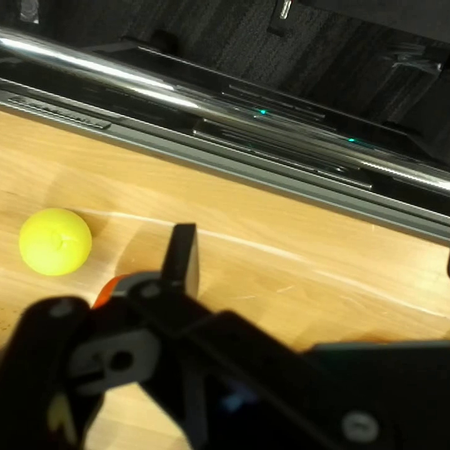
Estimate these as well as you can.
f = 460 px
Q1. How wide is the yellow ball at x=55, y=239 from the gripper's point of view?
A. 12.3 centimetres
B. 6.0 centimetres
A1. B

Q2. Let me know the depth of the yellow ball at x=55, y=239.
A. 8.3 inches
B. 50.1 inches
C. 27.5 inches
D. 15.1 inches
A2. D

